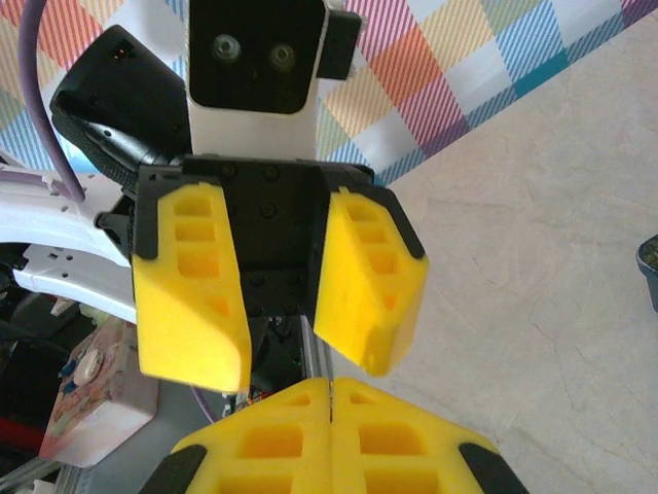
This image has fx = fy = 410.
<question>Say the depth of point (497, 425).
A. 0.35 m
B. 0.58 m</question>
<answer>A. 0.35 m</answer>
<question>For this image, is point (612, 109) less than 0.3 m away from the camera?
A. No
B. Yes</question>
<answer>A. No</answer>
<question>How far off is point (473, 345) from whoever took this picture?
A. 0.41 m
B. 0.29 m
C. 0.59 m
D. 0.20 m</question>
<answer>A. 0.41 m</answer>
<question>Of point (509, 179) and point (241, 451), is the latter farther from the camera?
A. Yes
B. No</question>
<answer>B. No</answer>
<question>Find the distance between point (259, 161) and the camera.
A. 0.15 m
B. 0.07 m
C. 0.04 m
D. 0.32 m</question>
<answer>A. 0.15 m</answer>
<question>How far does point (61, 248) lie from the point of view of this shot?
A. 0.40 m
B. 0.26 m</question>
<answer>A. 0.40 m</answer>
